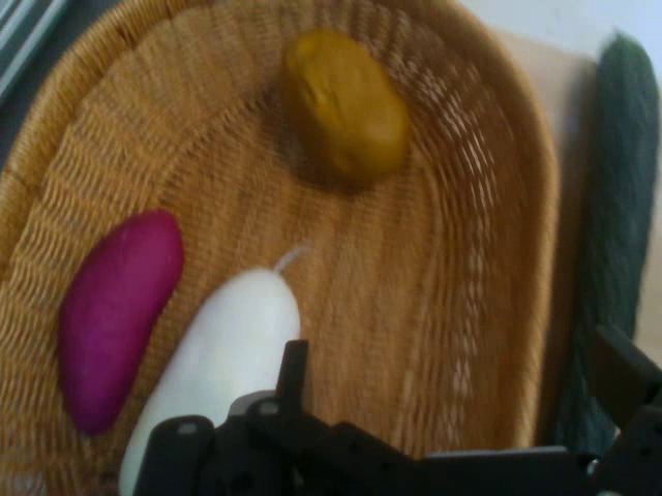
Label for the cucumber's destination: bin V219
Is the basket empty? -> No, there are things in the basket.
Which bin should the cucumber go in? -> The cucumber should go in bin V219.
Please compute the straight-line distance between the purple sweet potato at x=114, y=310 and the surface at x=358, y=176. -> Best guess: 0.147 m.
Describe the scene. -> A woven basket holds a purple sweet potato, a long white vegetable and a yellowish-brown potato. A dark green cucumber lies outside the basket on the right. Black gripper parts are visible along the bottom.
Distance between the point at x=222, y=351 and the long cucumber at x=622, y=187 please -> 0.226 m
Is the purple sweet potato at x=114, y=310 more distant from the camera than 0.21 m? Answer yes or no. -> yes
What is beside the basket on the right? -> A dark green cucumber
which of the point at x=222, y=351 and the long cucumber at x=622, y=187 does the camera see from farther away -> The long cucumber is more distant.
